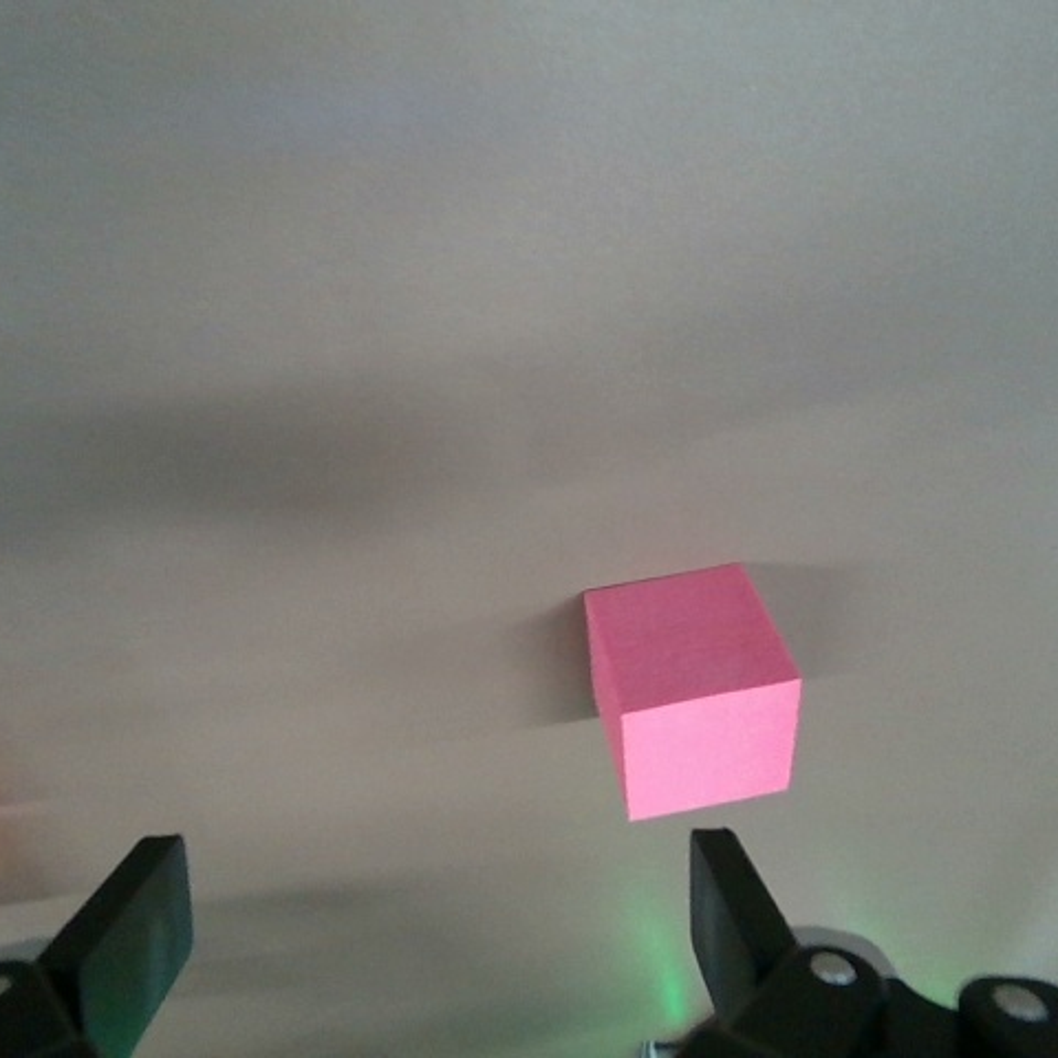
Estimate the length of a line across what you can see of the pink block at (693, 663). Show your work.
Actual size ≈ 8.2 cm
Endpoints: (676, 575), (720, 803)
Apparent size = √((720 − 676)² + (803 − 575)²) = 232 px
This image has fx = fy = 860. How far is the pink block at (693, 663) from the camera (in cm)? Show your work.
Depth = focal length × actual size ÷ apparent size = 860 × 8.2 ÷ 232 = 30.4 cm
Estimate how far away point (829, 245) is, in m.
0.24
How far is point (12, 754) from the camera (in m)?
0.33
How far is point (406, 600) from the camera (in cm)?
30.6
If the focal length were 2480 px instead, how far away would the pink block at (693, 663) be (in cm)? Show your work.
Depth = focal length × actual size ÷ apparent size = 2480 × 8.2 ÷ 232 = 87.7 cm
